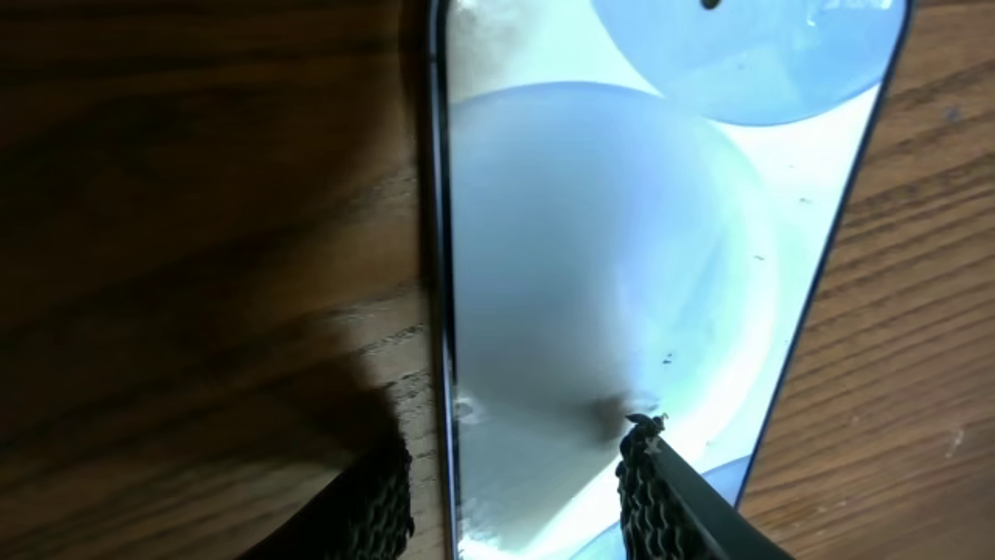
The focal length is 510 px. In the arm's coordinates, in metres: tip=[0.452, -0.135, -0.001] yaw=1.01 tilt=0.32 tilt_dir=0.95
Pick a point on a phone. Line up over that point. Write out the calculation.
Phone: at (650, 123)
Where the gripper would land: (491, 454)
Error right in the picture ≈ 0.023 m
Error up in the picture ≈ 0.061 m
Picture right, in the arm's axes = (cos(yaw), sin(yaw)) = (cos(1.01), sin(1.01)) = (0.532, 0.847)
Picture up, in the arm's axes = (-sin(yaw), cos(yaw)) = (-0.847, 0.532)
Move = error right · picture right + error up · picture up = 0.023 · (0.532, 0.847) + 0.061 · (-0.847, 0.532) = (-0.039, 0.052) m
Goal = tip + move = (0.452, -0.135) + (-0.039, 0.052) = (0.413, -0.083) m
Distance to move = √((-0.039)² + 0.052²) = 0.065 m
Lined up before moving (within 0.02 m)? 0.065 ≥ 0.02, so no
